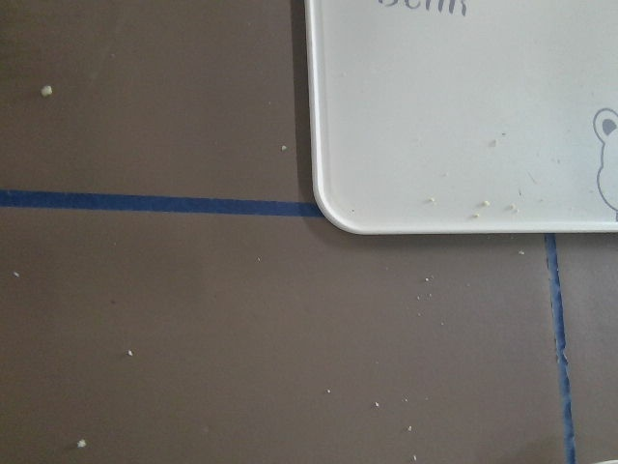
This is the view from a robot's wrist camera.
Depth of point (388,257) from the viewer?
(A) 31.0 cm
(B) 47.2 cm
(A) 31.0 cm
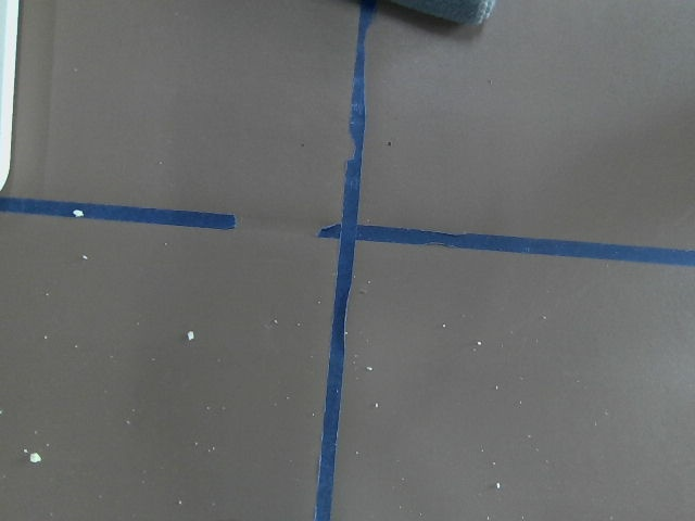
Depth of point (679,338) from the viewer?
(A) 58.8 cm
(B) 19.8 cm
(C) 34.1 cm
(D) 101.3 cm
(C) 34.1 cm
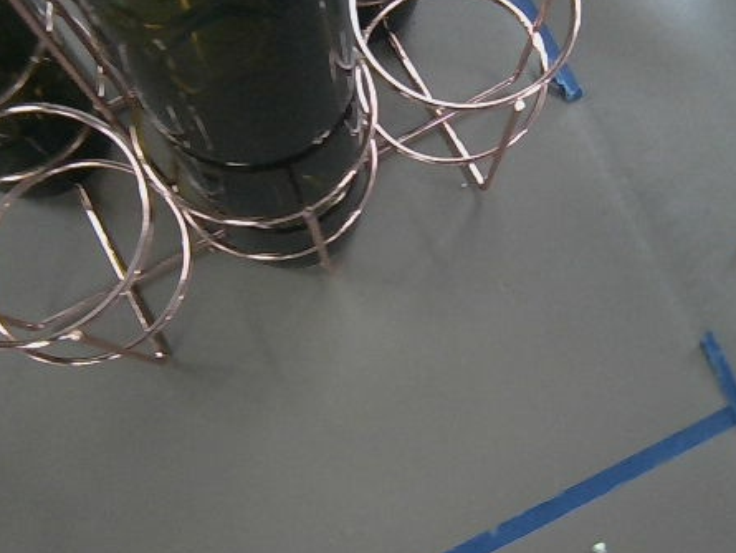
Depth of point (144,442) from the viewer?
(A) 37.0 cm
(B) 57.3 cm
(A) 37.0 cm
